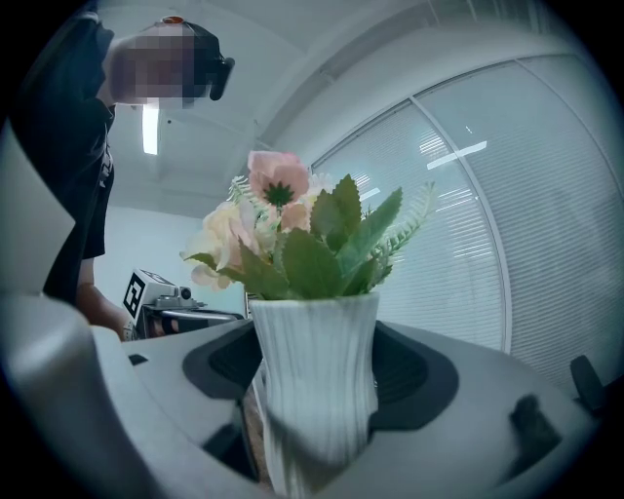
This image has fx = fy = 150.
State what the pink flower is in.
The pink flower is in a white ribbed vase.

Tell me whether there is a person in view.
Yes, a person in dark clothing is standing on the left.

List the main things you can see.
Vase, flowers, leaves, person, gripper, window blinds, ceiling light

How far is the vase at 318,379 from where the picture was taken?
0.06m

